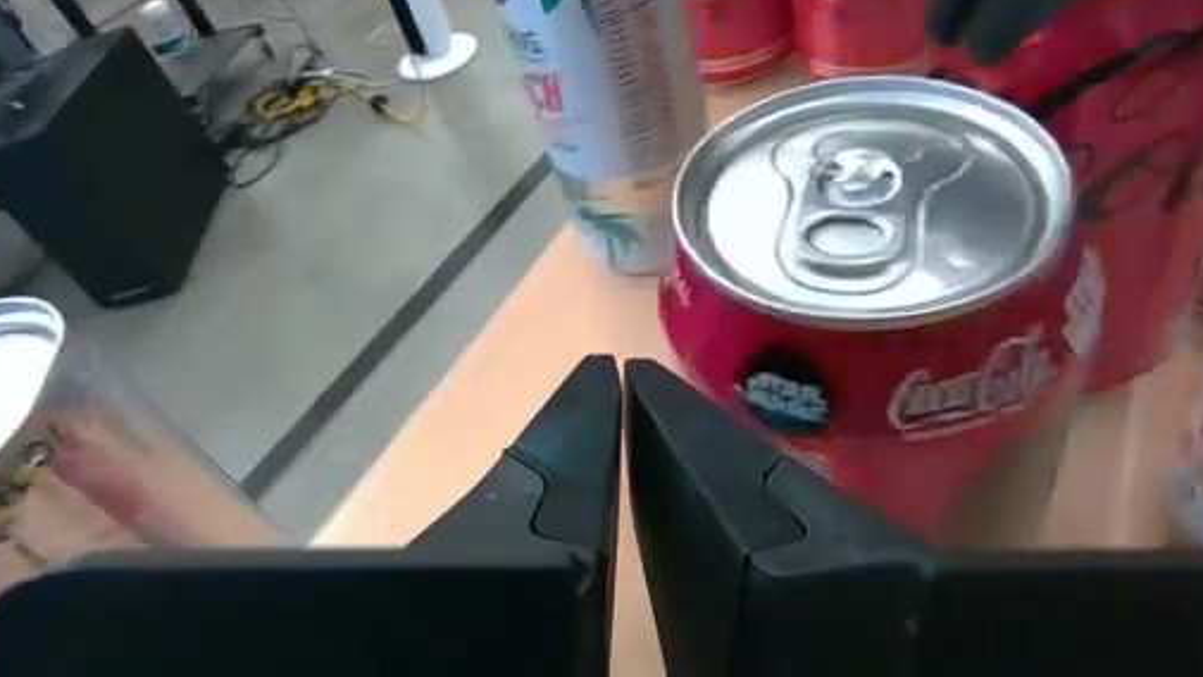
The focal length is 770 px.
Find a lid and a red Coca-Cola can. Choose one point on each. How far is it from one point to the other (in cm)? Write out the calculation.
Lid: at (873, 196), depth ≈ 11.4 cm
Red Coca-Cola can: at (884, 284), depth ≈ 10.3 cm
Offset in the image plane ≈ 1.3 cm
Depth offset = 11.4 − 10.3 = 1.1 cm
Straight-line distance = √(offset in the image plane² + depth offset²) = √(1.3² + 1.1²) = 1.7 cm
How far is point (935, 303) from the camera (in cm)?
9.8
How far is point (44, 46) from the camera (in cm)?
285.1
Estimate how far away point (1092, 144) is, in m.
0.149
